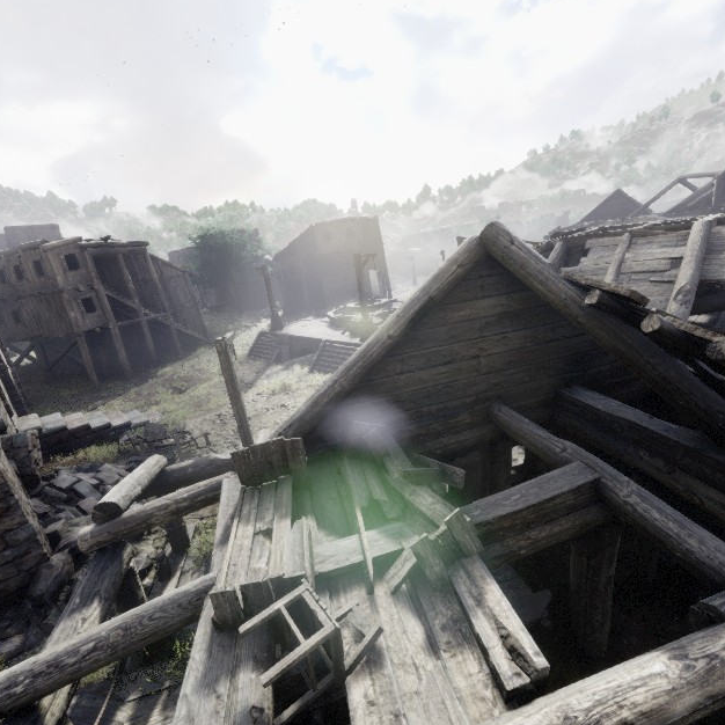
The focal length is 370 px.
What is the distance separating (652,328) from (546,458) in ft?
7.45

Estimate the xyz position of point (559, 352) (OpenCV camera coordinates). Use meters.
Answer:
(3.82, -0.19, 7.14)

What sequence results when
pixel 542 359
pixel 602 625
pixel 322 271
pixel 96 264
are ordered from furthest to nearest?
pixel 322 271 > pixel 96 264 > pixel 542 359 > pixel 602 625

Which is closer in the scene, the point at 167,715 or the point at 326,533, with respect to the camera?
the point at 326,533

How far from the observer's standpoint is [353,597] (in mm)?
3783

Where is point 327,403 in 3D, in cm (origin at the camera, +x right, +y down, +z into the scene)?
(-57, 68, 606)

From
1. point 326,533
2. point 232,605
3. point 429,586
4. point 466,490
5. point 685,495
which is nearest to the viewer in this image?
point 232,605

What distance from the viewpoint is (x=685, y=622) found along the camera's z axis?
610 cm

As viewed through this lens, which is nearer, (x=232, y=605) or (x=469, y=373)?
(x=232, y=605)

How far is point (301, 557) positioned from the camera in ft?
13.1

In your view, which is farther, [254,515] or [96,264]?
[96,264]

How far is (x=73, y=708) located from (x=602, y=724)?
732 centimetres

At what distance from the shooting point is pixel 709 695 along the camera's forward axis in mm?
2532

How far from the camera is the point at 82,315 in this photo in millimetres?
24505

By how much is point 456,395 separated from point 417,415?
2.72ft

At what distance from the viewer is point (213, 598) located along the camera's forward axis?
3362mm

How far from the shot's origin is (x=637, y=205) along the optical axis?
1658 inches

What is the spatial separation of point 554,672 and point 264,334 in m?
25.7

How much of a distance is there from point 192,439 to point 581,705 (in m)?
14.4

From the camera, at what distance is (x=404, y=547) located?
408 centimetres

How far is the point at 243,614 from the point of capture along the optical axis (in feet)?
11.6

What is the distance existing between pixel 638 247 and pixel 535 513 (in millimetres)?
13664

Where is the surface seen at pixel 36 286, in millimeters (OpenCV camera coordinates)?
(-21169, -4912, 24256)
